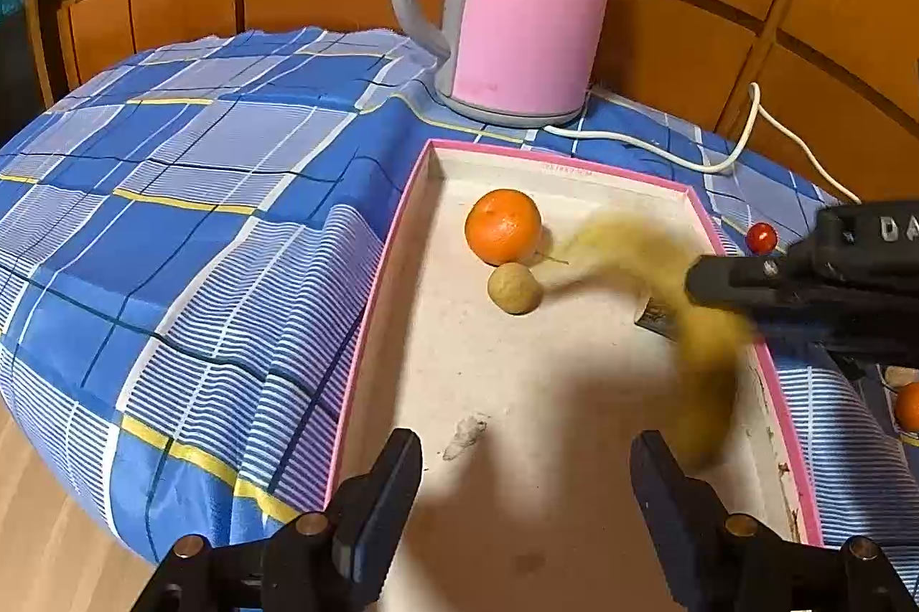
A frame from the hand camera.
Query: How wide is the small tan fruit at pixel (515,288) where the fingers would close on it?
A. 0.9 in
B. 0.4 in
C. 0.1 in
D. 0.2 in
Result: A
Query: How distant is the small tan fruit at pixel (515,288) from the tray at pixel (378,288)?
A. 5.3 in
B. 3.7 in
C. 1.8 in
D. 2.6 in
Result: D
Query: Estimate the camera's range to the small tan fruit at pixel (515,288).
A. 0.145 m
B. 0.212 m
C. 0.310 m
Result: B
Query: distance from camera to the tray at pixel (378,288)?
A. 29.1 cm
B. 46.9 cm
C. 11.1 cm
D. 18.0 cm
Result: D
